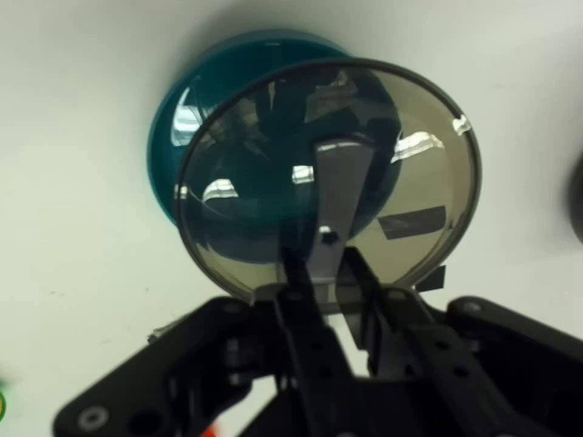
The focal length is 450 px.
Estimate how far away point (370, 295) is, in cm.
12.8
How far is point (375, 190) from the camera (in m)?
0.158
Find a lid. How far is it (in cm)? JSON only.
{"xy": [331, 162], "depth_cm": 14.4}
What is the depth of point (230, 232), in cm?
16.7
